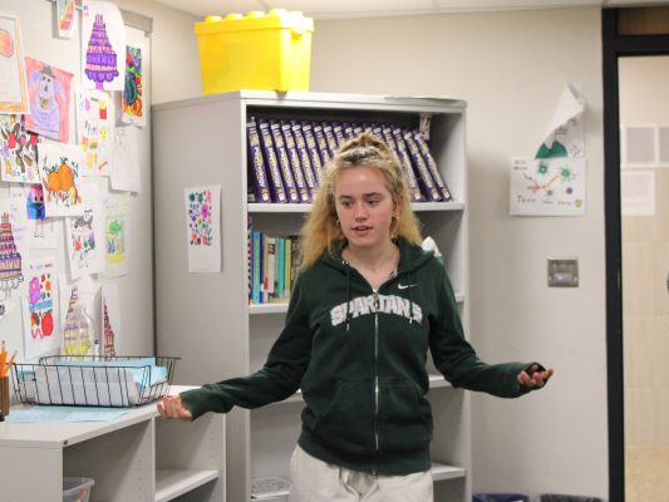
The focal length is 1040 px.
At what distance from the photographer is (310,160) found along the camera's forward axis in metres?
3.69

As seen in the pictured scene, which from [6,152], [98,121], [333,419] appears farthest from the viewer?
[98,121]

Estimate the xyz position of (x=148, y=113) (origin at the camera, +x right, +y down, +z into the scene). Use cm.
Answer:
(-67, -50, 377)

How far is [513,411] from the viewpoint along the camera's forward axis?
4219mm

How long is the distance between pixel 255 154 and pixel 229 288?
460mm

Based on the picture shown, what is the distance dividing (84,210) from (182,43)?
3.27 ft

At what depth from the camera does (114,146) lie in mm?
3494

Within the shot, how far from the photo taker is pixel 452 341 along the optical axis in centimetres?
233

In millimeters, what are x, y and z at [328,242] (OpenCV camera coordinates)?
(-14, -18, 2342)

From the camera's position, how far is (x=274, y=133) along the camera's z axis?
3.63m

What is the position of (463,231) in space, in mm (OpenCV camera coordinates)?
(475, -72, 3833)

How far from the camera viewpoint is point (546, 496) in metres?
4.18

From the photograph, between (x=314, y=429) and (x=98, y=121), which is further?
(x=98, y=121)

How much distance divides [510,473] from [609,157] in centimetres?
134

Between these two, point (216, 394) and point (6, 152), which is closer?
point (216, 394)

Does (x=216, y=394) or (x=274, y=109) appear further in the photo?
(x=274, y=109)

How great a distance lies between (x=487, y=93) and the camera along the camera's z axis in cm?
420

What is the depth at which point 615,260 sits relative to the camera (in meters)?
4.17

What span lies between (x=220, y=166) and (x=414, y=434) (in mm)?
1615

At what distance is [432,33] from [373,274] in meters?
2.16

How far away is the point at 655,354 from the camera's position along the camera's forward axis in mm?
6254

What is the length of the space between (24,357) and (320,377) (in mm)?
1121

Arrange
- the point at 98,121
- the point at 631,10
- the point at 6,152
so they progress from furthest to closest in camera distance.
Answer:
the point at 631,10
the point at 98,121
the point at 6,152
